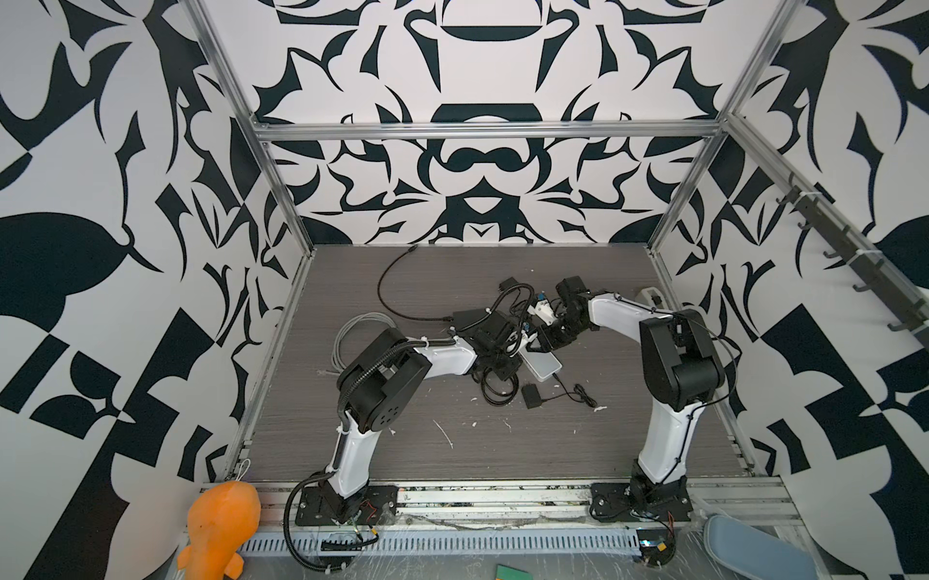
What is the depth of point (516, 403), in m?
0.90
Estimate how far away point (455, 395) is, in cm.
91.1
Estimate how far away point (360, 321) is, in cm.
103.2
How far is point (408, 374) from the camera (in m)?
0.52
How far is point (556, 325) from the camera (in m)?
0.88
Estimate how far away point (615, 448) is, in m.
0.83
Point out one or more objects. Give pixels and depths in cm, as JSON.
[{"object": "grey coiled ethernet cable", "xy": [345, 327], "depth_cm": 101.6}]
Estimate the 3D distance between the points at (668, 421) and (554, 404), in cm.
34.5
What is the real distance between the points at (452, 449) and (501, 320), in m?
0.32
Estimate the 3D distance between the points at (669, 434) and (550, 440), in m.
0.31
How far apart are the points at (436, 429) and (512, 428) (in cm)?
17.8
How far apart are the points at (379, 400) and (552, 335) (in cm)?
50.2
